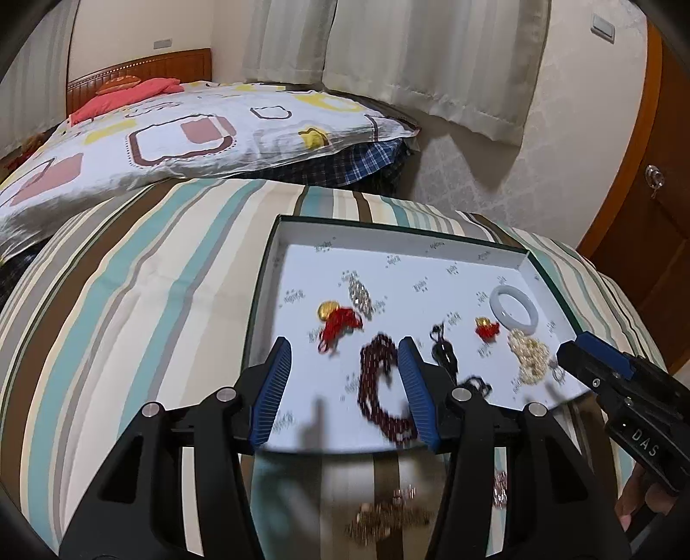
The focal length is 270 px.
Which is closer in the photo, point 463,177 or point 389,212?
point 389,212

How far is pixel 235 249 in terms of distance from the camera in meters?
0.257

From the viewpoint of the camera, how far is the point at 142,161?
37.1 centimetres

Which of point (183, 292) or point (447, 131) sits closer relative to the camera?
point (183, 292)

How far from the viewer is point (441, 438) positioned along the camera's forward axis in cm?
6.2

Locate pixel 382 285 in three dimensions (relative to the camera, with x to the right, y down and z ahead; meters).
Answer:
(0.036, 0.007, 0.255)

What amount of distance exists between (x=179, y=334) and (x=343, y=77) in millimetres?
1140

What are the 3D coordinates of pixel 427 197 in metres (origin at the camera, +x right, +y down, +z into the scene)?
(0.329, -0.325, 0.997)

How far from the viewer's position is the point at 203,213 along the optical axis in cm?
29.6

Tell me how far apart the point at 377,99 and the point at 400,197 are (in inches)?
16.92

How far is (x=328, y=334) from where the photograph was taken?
0.634ft

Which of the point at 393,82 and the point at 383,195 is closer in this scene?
the point at 393,82

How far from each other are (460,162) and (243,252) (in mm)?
864

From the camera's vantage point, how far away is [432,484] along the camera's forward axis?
0.128 metres

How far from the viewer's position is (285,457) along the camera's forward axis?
0.433 ft

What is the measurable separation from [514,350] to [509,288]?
0.289 feet

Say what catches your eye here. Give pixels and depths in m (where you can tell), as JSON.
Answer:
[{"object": "white jade bangle", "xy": [515, 308]}, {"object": "small red-and-gold charm", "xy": [486, 327], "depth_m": 0.223}, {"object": "dark red bead bracelet", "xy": [380, 383]}, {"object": "pearl strand", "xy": [528, 351]}, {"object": "white box", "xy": [388, 239], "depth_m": 0.282}, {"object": "red knotted cord", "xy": [339, 321]}]

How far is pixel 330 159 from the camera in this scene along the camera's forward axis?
0.729 metres
